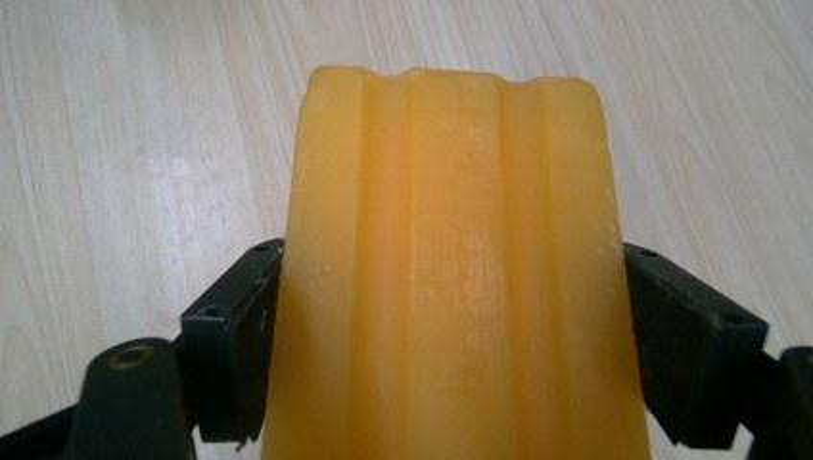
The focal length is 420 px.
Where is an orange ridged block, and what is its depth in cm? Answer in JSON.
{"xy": [455, 345], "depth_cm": 7.6}
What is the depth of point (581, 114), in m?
0.090
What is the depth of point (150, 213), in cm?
21.0
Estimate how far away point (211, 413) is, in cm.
6.7
